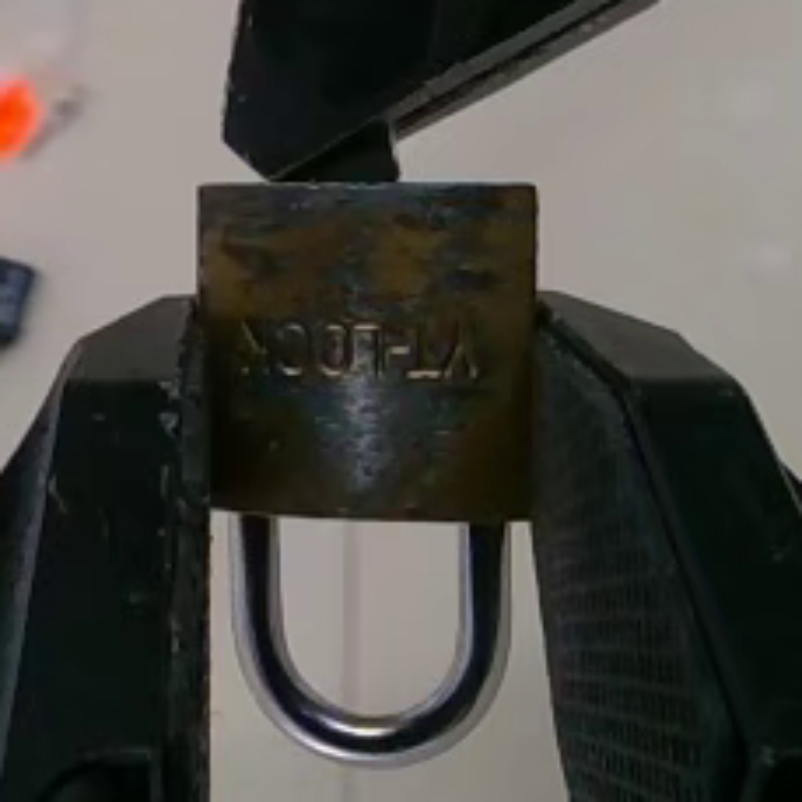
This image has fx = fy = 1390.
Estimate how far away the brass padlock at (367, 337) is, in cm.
9.2
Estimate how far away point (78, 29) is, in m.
0.49
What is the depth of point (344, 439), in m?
0.09
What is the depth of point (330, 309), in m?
0.09
